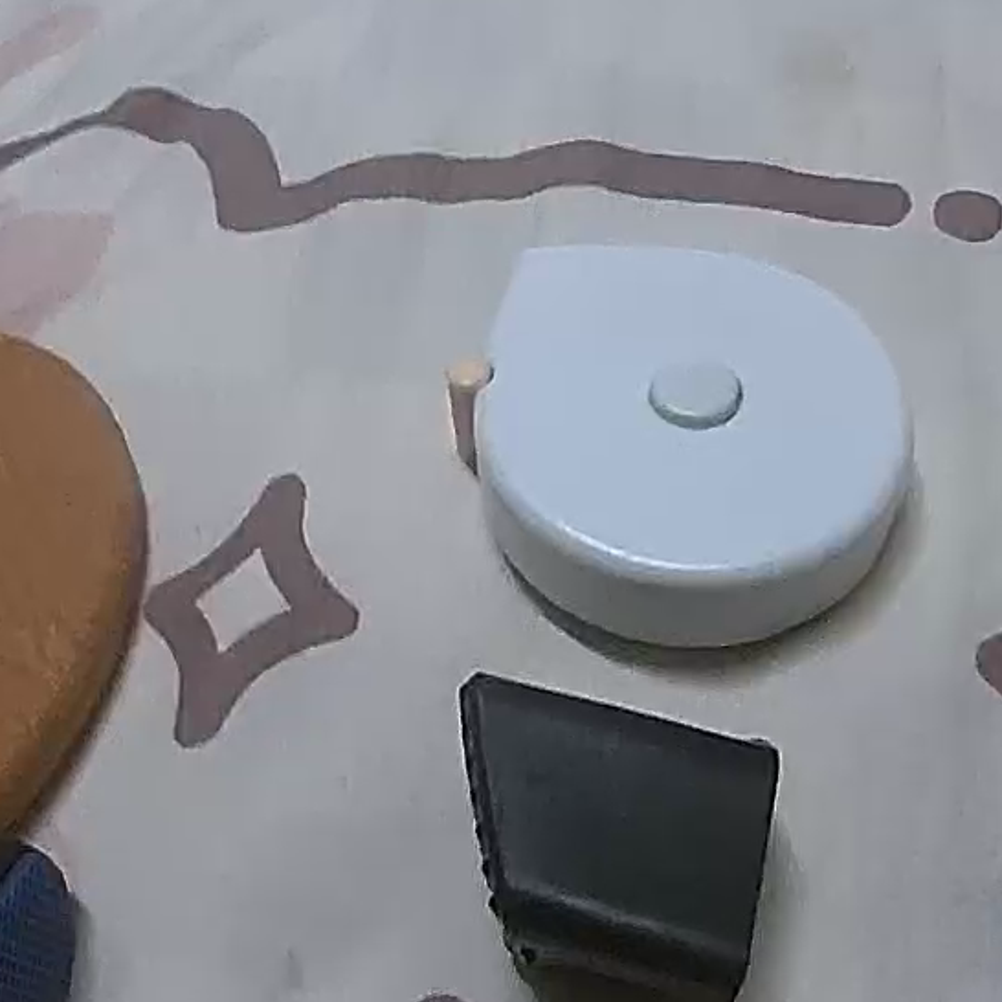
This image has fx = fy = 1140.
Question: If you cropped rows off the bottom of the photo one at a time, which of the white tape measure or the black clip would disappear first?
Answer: the black clip

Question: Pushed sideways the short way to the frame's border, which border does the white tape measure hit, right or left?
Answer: right

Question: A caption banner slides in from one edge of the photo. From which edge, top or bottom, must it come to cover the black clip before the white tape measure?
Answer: bottom

